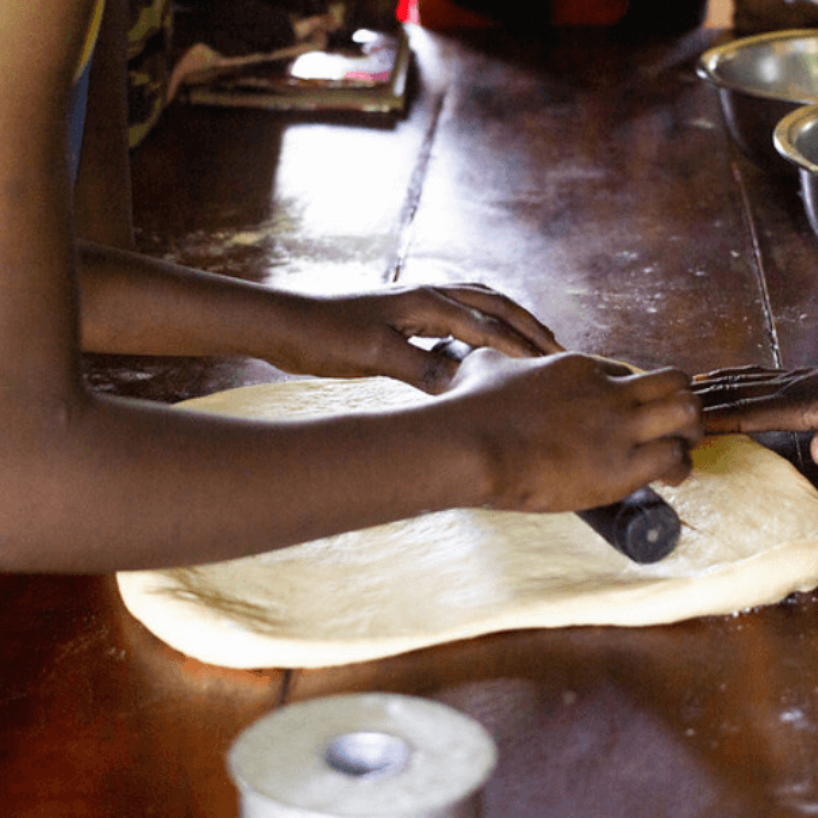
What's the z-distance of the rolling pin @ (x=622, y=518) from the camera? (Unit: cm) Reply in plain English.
Roughly 96.7 cm.
